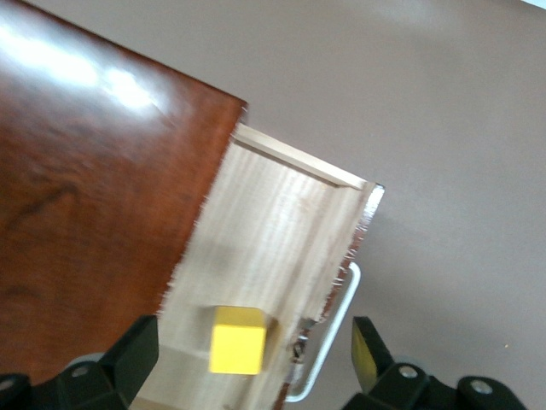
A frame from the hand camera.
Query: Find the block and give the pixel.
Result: column 237, row 340
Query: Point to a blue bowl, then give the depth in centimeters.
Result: No blue bowl in view, so I can't say.
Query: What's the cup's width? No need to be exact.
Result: The camera can't see the cup from here.
